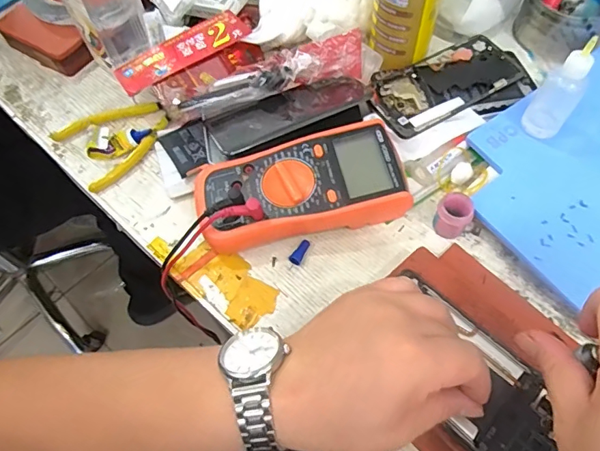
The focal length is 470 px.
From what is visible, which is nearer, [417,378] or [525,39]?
[417,378]

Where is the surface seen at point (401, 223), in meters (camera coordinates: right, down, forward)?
(0.093, -0.002, 0.426)

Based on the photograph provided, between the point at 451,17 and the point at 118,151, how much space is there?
381 mm

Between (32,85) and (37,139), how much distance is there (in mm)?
84

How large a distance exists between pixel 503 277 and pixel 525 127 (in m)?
0.15

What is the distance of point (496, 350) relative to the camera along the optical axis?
0.33 metres

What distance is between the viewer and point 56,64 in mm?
528

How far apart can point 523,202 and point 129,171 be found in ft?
1.21

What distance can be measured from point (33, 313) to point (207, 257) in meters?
1.03

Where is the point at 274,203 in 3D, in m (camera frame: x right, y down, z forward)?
(-0.021, -0.019, 0.398)

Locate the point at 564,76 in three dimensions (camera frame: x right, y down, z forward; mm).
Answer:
(223, -125, 381)

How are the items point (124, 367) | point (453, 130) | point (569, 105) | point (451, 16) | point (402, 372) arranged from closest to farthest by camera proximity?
point (402, 372), point (124, 367), point (569, 105), point (453, 130), point (451, 16)

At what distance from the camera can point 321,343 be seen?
27.4 cm

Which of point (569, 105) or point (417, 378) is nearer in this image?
point (417, 378)

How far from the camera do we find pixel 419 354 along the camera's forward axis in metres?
0.25

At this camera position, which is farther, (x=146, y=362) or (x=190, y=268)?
(x=190, y=268)

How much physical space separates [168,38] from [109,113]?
0.10 m

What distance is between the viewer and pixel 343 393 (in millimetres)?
251

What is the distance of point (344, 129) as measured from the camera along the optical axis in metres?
0.42

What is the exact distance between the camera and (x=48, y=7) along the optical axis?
0.56 m

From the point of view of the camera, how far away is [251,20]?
1.793 feet

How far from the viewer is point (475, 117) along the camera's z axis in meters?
0.46

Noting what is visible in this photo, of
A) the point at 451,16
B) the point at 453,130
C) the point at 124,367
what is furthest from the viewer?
the point at 451,16
